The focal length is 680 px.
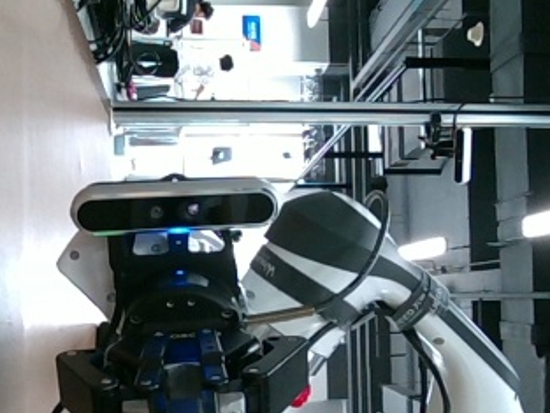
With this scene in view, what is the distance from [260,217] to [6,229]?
34.4 centimetres

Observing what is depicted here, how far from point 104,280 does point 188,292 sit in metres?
0.06

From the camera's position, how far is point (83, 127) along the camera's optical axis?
1.05 meters

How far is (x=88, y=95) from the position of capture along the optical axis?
1128 mm

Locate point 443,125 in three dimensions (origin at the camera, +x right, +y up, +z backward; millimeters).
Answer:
(352, 166, -1488)

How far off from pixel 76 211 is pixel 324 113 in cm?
116.9

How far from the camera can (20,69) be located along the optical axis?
0.66 meters

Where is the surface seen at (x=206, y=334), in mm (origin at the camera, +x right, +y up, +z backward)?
(-28, -53, -276)

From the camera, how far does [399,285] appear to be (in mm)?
579

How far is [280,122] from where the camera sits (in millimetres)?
1424

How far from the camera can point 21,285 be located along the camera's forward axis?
629mm

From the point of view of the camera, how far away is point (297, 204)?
567mm

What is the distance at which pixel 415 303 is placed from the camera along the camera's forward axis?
1.921ft

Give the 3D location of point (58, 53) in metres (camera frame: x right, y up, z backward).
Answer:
(-0.272, 0.191, -0.861)

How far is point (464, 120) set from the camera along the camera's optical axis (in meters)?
1.50
